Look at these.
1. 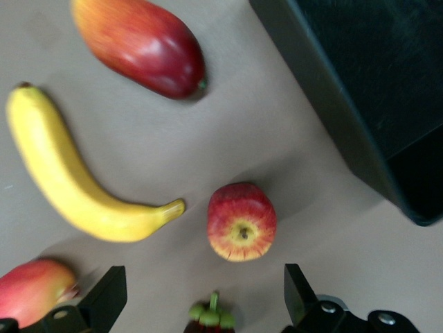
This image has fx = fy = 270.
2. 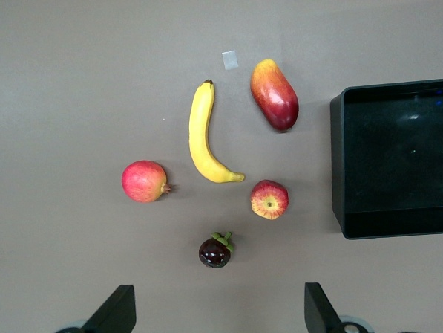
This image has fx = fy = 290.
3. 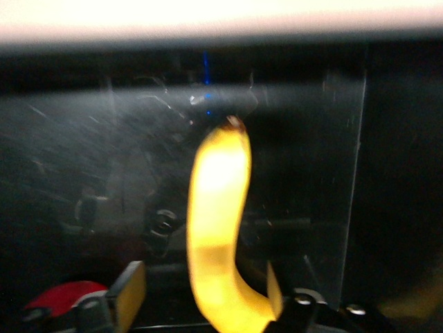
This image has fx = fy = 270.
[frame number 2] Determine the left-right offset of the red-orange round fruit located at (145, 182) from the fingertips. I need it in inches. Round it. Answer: left 6 in
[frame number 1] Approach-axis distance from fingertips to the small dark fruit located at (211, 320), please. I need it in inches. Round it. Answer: 5 in
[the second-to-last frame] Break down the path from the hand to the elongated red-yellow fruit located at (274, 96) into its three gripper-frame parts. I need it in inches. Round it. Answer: right 3 in, then up 7 in, then forward 12 in
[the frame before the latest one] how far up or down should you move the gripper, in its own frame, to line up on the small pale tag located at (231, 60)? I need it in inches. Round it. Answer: up 10 in
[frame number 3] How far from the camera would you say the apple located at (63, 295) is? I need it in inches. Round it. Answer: 8 in
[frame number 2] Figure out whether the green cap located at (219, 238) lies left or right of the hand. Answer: left
